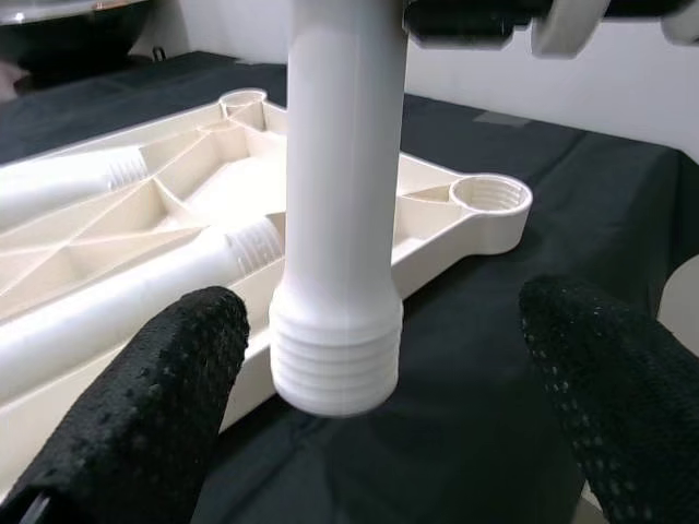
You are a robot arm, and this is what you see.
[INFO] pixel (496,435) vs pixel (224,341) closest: Pixel (224,341)
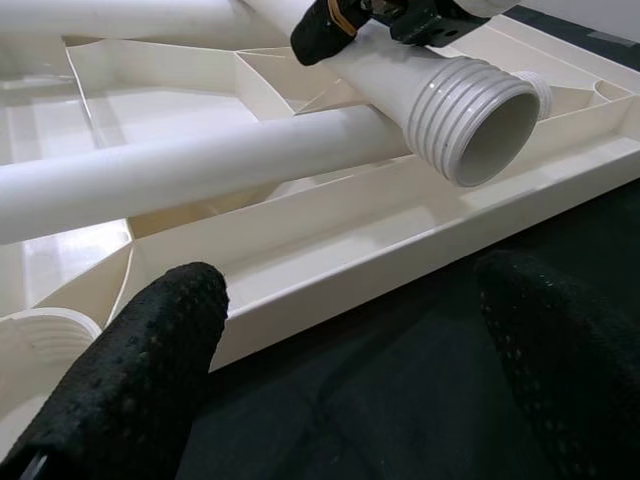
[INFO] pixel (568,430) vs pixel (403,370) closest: Pixel (568,430)
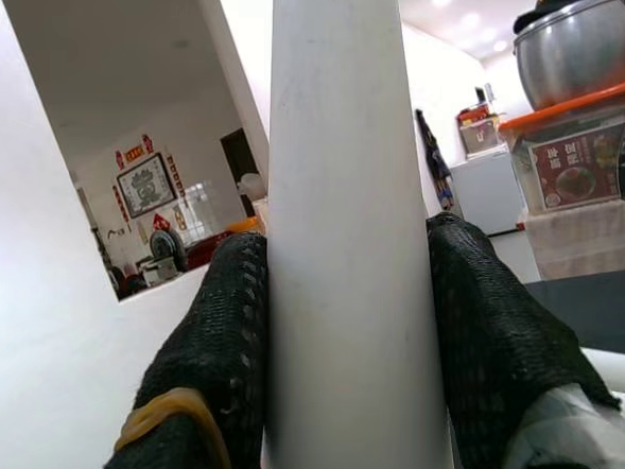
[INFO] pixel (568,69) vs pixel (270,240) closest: Pixel (270,240)
